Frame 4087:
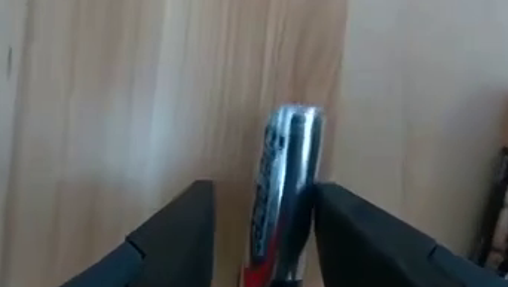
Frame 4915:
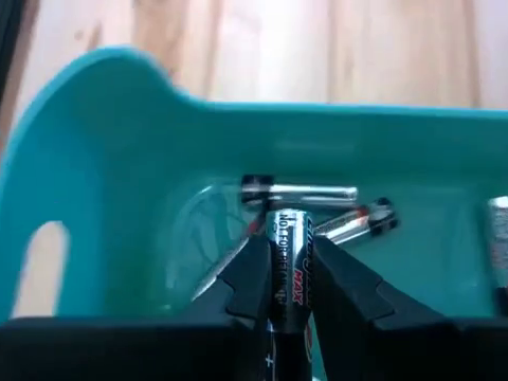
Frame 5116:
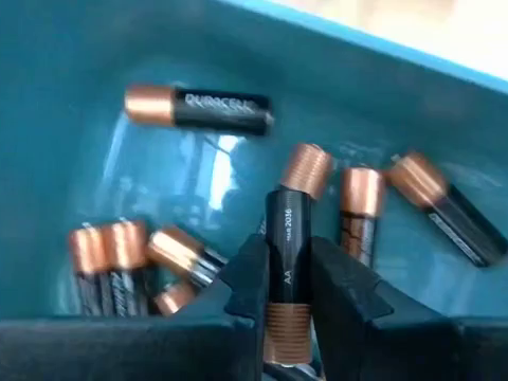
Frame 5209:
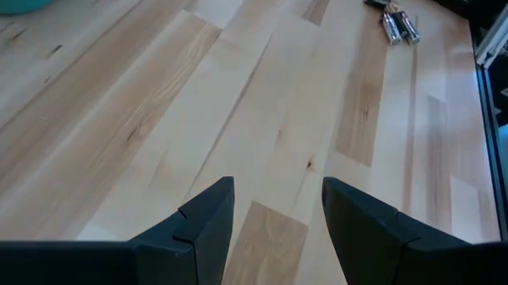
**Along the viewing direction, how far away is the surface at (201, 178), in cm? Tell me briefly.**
That's 19.1 centimeters.

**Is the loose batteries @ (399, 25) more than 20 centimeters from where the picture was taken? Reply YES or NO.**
YES

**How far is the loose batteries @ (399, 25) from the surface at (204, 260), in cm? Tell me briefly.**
39.6 centimeters or so.

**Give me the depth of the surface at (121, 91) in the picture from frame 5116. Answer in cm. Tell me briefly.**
I'd say 12.3 centimeters.

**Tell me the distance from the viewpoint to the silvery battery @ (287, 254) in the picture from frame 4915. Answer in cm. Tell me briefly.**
Around 9.1 centimeters.

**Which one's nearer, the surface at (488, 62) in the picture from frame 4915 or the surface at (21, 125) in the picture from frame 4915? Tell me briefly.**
The surface at (21, 125) in the picture from frame 4915 is closer to the camera.

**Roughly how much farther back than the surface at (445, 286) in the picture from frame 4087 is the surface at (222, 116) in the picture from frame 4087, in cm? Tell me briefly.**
The surface at (222, 116) in the picture from frame 4087 is farther by 5.0 centimeters.

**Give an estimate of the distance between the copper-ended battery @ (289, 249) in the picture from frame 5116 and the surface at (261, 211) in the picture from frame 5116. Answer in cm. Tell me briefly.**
Roughly 3.5 centimeters.

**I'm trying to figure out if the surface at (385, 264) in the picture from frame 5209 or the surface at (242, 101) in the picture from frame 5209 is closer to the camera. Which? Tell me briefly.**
Pretty sure it's the surface at (385, 264) in the picture from frame 5209.

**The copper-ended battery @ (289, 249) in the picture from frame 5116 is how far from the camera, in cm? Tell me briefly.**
Close to 9.1 centimeters.

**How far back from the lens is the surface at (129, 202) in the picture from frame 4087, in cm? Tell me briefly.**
It's roughly 11.4 centimeters from the lens.

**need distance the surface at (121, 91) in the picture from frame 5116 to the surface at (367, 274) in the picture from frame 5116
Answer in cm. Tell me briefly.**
approx 10.2 centimeters

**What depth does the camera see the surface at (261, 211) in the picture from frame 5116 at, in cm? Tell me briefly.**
Estimated at 12.5 centimeters.

